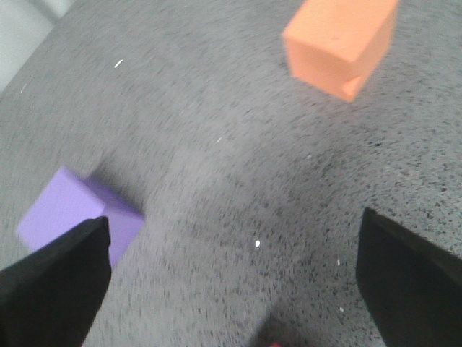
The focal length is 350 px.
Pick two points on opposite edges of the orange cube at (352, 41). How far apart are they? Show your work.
Real span ≈ 8.1 cm
Opposite edges: (295, 14), (383, 56)
Span in the image = √((383 − 295)² + (56 − 14)²) = 98 px
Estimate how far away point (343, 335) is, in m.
0.250
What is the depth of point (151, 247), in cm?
31.7
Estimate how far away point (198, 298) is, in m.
0.290
